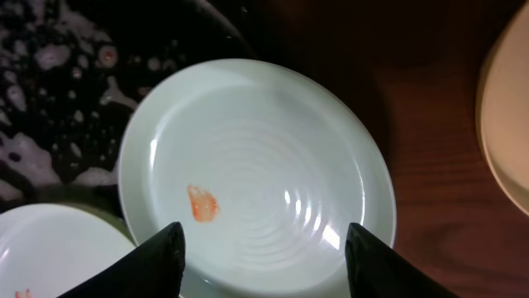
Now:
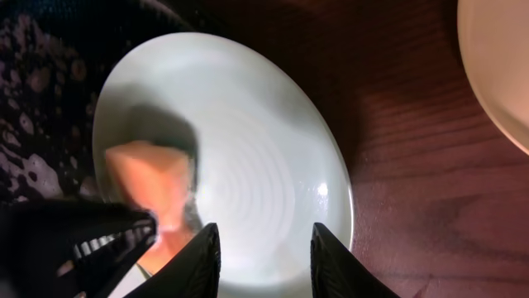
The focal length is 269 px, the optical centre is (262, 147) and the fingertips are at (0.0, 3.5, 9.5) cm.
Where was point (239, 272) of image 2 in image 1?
[250, 278]
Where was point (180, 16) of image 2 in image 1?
[238, 30]
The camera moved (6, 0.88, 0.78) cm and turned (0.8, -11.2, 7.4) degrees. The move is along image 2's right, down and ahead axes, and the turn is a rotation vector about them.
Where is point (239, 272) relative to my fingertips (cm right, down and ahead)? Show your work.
In image 1: (250, 278)
Lens distortion: small
Corrected for the turn = (250, 278) rotated by (-0.8, 11.2, -7.4) degrees = (321, 282)
Shift in x = 321 - 239 = 82 px
Pixels from centre = 321 - 262 = 59 px
Depth = (focal length · move right - pixels from centre · move ahead) / shift = (269 · 6 - 59 · 0.78) / 82 = (1614 - 46.02) / 82 = 1567.98 / 82 = 19.1 cm
Right of the camera = (x - centre x) · depth / focal length = (239 - 262) · 19.1 / 269 = -1.6 cm
Down from the camera = (y - centre y) · depth / focal length = (272 - 147) · 19.1 / 269 = 8.9 cm
From the fingertips = (right, down, depth) - fingertips = (-1.6, 8.9, 19.1) - (0.0, 3.5, 9.5) = (-1.6, 5.4, 9.6) cm
Between the fingers? no
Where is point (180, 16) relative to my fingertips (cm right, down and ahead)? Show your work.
In image 1: (238, 30)
Lens distortion: small
Corrected for the turn = (238, 30) rotated by (-0.8, 11.2, -7.4) degrees = (276, 35)
Shift in x = 276 - 180 = 96 px
Pixels from centre = 276 - 262 = 14 px
Depth = (focal length · move right - pixels from centre · move ahead) / shift = (269 · 6 - 14 · 0.78) / 96 = (1614 - 10.92) / 96 = 1603.08 / 96 = 16.7 cm
Right of the camera = (x - centre x) · depth / focal length = (180 - 262) · 16.7 / 269 = -5.1 cm
Down from the camera = (y - centre y) · depth / focal length = (16 - 147) · 16.7 / 269 = -8.1 cm
From the fingertips = (right, down, depth) - fingertips = (-5.1, -8.1, 16.7) - (0.0, 3.5, 9.5) = (-5.1, -11.6, 7.2) cm
Between the fingers? no
